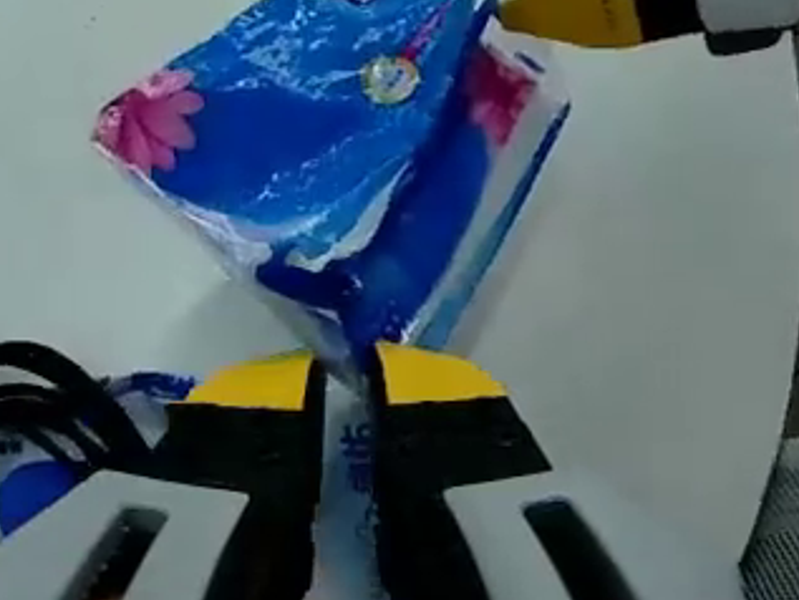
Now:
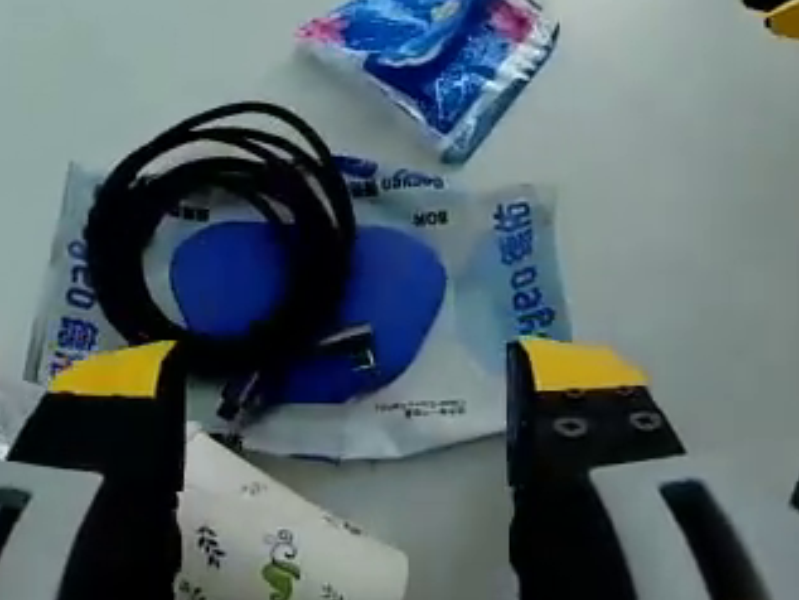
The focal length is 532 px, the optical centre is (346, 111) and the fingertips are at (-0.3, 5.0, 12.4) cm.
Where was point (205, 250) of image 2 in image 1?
[21, 487]
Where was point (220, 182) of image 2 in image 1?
[19, 415]
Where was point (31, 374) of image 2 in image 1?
out of view
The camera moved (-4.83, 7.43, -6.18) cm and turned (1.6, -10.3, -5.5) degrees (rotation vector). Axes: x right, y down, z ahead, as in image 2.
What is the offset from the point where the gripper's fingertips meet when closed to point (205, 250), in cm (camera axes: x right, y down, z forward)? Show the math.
Match in image 1: (21, 487)
Lens distortion: too large to triangulate
Depth by eye ~ 20.6 cm
Right of the camera ~ -5.7 cm
Down from the camera ~ 5.7 cm
Offset = (right, down, depth) - fingertips = (-5.7, 5.7, 20.6) - (-0.3, 5.0, 12.4) = (-5.4, 0.7, 8.2) cm
Between the fingers? no
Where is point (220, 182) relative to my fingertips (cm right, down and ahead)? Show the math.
Match in image 1: (19, 415)
Lens distortion: too large to triangulate
Depth by eye ~ 22.3 cm
Right of the camera = (x - centre x) * depth / focal length = (220 - 346) * 22.3 / 532 = -5.3 cm
Down from the camera = (y - centre y) * depth / focal length = (182 - 111) * 22.3 / 532 = 3.0 cm
Offset = (right, down, depth) - fingertips = (-5.3, 3.0, 22.3) - (-0.3, 5.0, 12.4) = (-5.0, -2.0, 9.9) cm
Between the fingers? no
